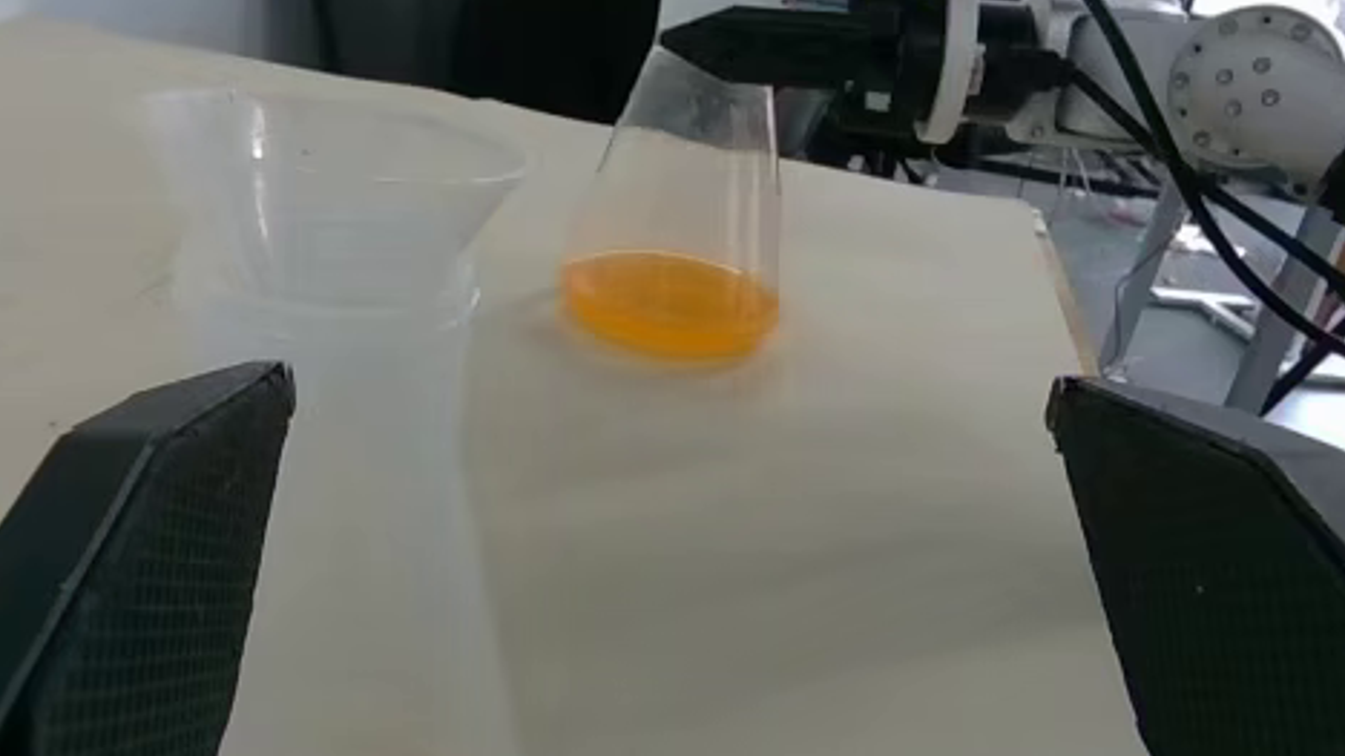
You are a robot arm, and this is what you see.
<question>What's the actual width across the orange liquid at (648, 303), in centimeters?</question>
<answer>about 4.1 cm</answer>
<question>How long is the orange liquid at (648, 303) in actual size, in centimeters?</question>
<answer>about 8.7 cm</answer>
